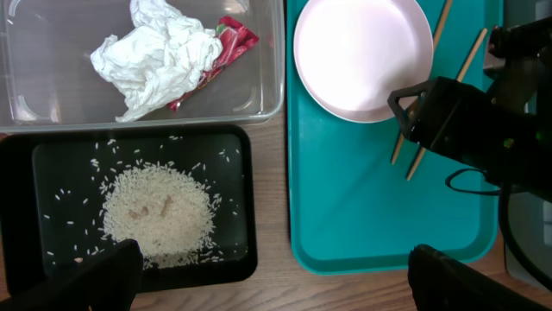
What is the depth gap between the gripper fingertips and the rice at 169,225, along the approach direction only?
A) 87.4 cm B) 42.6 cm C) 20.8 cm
C
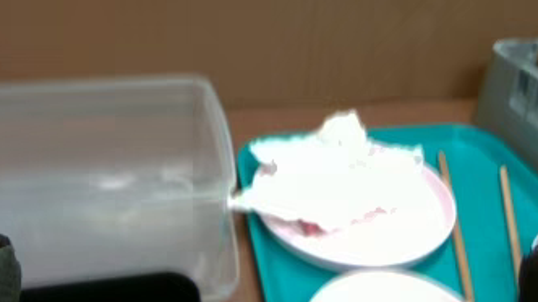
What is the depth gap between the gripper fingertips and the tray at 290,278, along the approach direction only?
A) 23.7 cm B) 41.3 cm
A
